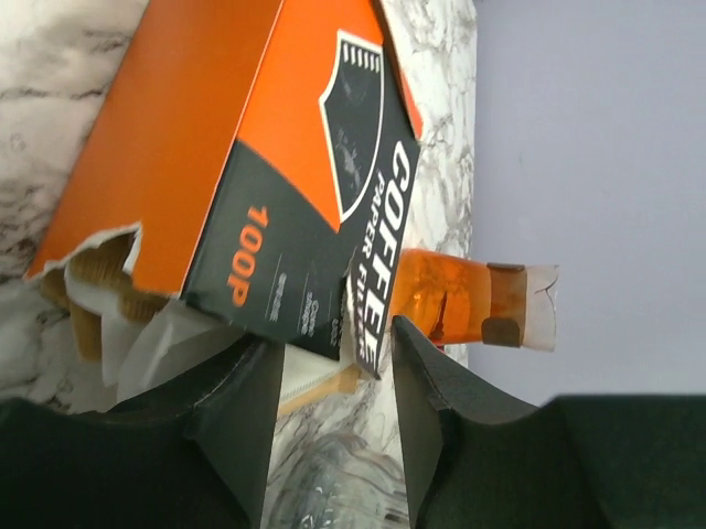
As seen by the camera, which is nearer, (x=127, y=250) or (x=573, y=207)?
(x=127, y=250)

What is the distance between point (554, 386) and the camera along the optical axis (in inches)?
29.35

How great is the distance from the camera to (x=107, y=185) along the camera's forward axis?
10.7cm

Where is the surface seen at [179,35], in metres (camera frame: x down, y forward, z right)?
(-0.066, 0.121, -0.050)

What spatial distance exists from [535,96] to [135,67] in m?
0.706

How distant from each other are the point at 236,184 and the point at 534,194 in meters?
0.700

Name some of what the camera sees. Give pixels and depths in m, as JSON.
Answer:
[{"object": "box", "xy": [244, 154], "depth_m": 0.104}]

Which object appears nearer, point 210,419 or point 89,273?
point 210,419

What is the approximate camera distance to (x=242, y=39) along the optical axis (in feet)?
0.366

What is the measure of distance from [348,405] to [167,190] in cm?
23.4

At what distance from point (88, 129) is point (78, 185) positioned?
0.022 meters

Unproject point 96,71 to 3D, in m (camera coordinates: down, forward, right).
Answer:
(-0.058, 0.124, -0.076)

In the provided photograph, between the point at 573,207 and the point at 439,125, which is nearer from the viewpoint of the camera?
the point at 439,125

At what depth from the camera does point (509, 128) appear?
0.715m

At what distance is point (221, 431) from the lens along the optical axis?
78mm

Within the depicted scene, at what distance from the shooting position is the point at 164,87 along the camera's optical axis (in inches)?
4.48

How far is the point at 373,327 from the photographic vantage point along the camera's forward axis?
19.1 centimetres

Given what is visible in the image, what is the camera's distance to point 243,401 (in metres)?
0.093
